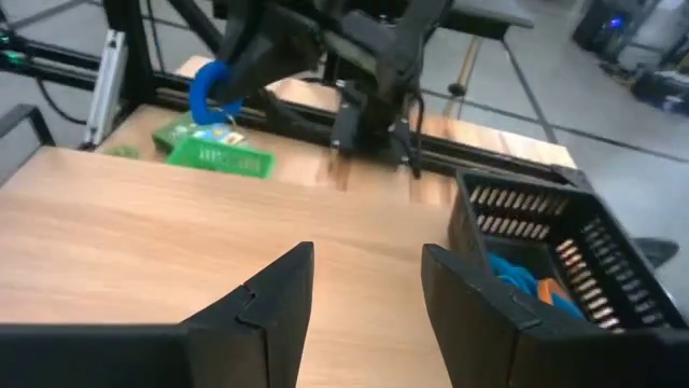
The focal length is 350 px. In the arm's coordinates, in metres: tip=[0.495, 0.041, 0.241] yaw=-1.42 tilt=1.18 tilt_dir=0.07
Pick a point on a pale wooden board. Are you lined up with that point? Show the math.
Pale wooden board: pixel (135, 237)
Going straight down, the gripper lands at: (322, 378)
Gap right in the image ≈ -0.122 m
Gap up in the image ≈ 0.073 m
Image right, in the arm's axes = (cos(yaw), sin(yaw)) = (cos(-1.42), sin(-1.42)) = (0.150, -0.989)
Image up, in the arm's axes = (-sin(yaw), cos(yaw)) = (0.989, 0.150)
Move = gap right × image right + gap up × image up = -0.122 × (0.150, -0.989) + 0.073 × (0.989, 0.150) = (0.054, 0.132) m
Goal = tip + move = (0.495, 0.041) + (0.054, 0.132) = (0.549, 0.173) m
Length of the move = √(0.054² + 0.132²) = 0.143 m
Lined up (within 0.02 m)? 0.143 ≥ 0.02, so no
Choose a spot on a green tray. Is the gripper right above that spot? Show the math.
Green tray: pixel (199, 154)
Going straight down, the gripper lands at: (322, 378)
Gap right in the image ≈ -0.155 m
Gap up in the image ≈ 0.295 m
Image right, in the arm's axes = (cos(yaw), sin(yaw)) = (cos(-1.42), sin(-1.42)) = (0.150, -0.989)
Image up, in the arm's axes = (-sin(yaw), cos(yaw)) = (0.989, 0.150)
Move = gap right × image right + gap up × image up = -0.155 × (0.150, -0.989) + 0.295 × (0.989, 0.150) = (0.269, 0.198) m
Goal = tip + move = (0.495, 0.041) + (0.269, 0.198) = (0.764, 0.239) m
Length of the move = √(0.269² + 0.198²) = 0.334 m
Lined up (within 0.02 m)? 0.334 ≥ 0.02, so no
